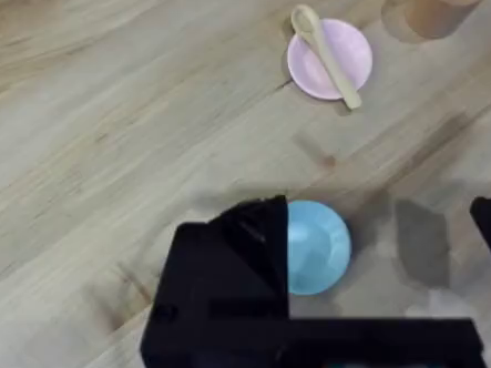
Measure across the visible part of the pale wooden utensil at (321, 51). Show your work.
Actual size ~ 10.9 cm
Edge pixels: (298, 6), (350, 108)
Size in pixels = sqrt((350 - 298)**2 + (108 - 6)**2) = 114 px
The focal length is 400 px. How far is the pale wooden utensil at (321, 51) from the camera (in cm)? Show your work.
Distance = focal length * actual size / size in pixels = 400 * 10.9 / 114 = 38.2 cm
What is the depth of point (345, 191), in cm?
36.5
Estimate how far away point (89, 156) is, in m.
0.359
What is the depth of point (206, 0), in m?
0.390
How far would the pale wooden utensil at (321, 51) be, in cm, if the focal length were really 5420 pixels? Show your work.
Distance = focal length * actual size / size in pixels = 5420 * 10.9 / 114 = 518.2 cm
